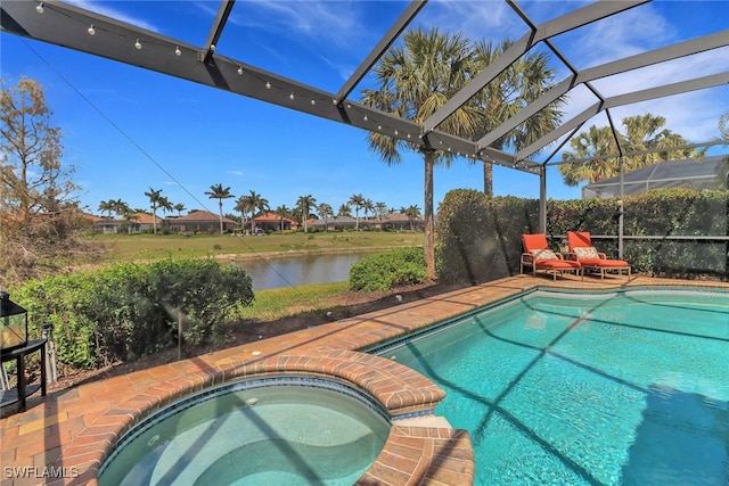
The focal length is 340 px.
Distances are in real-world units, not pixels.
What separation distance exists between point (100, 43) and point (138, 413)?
8.50 feet

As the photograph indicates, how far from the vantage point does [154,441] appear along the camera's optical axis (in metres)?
2.51

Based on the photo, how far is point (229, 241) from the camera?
29.5m

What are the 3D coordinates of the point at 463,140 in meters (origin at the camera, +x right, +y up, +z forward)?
(1.75, 1.82, 6.08)

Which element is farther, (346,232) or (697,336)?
(346,232)

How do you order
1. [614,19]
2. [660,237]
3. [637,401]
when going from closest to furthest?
[637,401], [614,19], [660,237]

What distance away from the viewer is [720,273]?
7.80 m

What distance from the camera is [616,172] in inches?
725

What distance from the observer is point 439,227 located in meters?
7.93

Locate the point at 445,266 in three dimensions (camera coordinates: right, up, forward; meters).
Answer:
(1.85, -0.54, 7.76)

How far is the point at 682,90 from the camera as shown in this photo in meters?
5.68

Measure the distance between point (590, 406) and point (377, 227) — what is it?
75197mm

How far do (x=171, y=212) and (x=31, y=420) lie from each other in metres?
71.7

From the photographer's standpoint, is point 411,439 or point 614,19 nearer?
point 411,439

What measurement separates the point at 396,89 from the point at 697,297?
7719mm

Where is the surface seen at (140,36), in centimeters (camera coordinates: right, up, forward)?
(-164, 151, 251)

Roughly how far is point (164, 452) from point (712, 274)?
10937 millimetres

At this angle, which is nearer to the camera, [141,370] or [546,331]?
[141,370]

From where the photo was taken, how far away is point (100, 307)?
3178 millimetres

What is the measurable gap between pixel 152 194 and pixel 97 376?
6568cm

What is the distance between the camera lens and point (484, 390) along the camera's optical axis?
3322 mm

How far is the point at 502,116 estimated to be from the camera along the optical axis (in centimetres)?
932

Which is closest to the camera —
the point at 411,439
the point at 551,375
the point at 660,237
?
the point at 411,439
